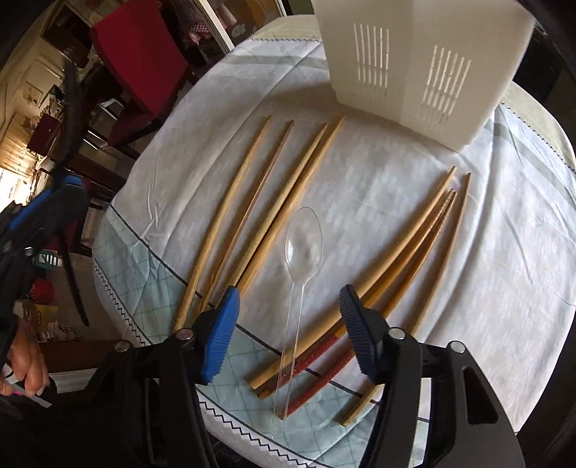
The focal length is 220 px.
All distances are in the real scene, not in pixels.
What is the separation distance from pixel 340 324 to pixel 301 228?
84 mm

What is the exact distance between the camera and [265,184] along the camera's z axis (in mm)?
203

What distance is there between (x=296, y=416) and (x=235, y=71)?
1.430 ft

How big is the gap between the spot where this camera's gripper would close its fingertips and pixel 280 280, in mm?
52

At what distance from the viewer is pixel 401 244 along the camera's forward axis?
0.157 metres

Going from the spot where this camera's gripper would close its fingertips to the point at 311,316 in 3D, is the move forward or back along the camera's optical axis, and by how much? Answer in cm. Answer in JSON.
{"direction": "forward", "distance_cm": 3.9}

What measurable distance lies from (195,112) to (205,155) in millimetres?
94

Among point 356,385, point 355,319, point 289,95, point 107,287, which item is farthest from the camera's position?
point 107,287

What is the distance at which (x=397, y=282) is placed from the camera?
15.5 centimetres

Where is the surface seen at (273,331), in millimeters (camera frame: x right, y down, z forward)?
(-10, 78, 173)

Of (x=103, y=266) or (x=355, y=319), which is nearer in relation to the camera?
(x=355, y=319)

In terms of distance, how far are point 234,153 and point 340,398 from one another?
257 mm

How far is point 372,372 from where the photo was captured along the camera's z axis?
0.065m

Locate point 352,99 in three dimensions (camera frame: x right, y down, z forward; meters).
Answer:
(0.063, -0.129, 0.172)

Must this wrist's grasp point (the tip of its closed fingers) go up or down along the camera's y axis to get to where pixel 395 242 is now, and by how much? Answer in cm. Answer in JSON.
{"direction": "up", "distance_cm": 3.3}

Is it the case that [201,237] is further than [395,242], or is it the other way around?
[201,237]

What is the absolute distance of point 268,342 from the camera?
6.76 inches

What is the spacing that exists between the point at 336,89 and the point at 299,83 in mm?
77

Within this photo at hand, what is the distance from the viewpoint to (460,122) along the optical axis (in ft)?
0.374

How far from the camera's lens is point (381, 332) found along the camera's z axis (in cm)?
7.5

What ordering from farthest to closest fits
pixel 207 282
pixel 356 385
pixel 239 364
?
1. pixel 207 282
2. pixel 239 364
3. pixel 356 385

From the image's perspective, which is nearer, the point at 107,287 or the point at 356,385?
the point at 356,385

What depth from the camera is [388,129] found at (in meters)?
0.181

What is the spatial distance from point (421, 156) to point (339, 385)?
0.697ft

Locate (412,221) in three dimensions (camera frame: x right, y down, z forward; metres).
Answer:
(0.103, -0.013, 0.160)

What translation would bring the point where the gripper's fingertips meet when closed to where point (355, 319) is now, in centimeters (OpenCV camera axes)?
(3.0, 0.0, -3.7)

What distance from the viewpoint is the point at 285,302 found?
0.176 meters
